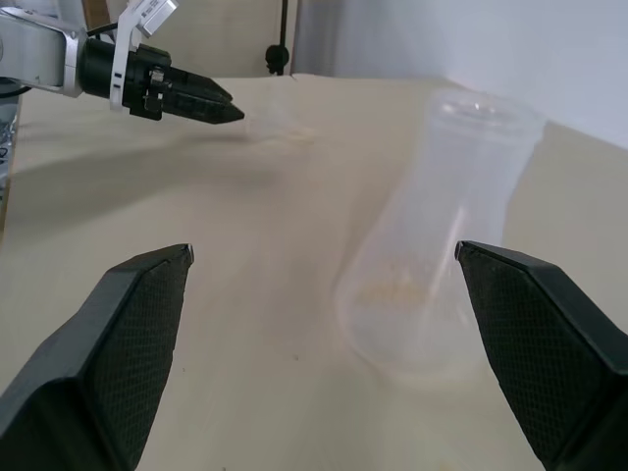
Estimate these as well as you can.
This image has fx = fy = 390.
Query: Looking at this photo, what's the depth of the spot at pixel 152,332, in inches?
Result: ~2.9 inches
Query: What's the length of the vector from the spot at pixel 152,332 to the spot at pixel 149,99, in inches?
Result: ~11.8 inches
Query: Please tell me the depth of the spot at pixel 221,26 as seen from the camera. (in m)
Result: ~0.900 metres
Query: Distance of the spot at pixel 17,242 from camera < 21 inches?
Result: yep
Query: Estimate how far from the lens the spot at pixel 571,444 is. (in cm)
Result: ~6.1 centimetres
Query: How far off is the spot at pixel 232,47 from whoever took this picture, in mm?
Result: ~944 millimetres
